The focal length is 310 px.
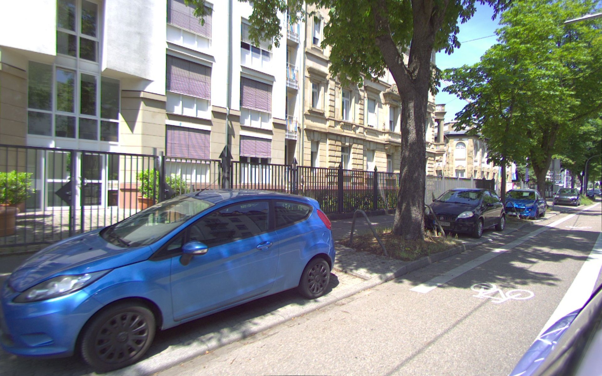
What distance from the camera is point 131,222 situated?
11.7ft

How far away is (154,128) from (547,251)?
13834mm

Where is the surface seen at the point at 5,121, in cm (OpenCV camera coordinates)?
(-945, -197, 1009)

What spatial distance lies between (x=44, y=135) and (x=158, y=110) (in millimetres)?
4029

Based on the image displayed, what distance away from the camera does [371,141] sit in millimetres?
24168

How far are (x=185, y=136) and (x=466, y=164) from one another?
37.5 m

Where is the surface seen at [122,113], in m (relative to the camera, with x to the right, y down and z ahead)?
(-7.15, -2.79, 12.75)

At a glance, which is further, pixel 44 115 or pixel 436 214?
pixel 44 115

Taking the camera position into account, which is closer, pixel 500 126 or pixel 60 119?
pixel 60 119

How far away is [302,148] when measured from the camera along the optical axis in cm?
1922

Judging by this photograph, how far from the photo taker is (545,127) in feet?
65.5

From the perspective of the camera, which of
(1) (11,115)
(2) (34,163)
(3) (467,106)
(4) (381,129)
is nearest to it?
(1) (11,115)

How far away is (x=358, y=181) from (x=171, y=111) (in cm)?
1379

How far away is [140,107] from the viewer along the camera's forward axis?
1282 cm

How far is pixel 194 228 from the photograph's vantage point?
4743 mm

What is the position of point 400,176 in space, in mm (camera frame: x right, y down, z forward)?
(2590, -198, 7790)

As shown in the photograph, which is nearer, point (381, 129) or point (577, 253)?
point (577, 253)

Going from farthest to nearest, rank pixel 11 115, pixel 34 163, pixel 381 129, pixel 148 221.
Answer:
pixel 381 129 > pixel 34 163 > pixel 11 115 > pixel 148 221

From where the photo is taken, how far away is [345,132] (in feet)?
70.7

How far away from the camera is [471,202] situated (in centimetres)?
981

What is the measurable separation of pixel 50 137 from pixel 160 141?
3.70m

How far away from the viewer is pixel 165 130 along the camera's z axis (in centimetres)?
1349

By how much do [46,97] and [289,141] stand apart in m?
11.7
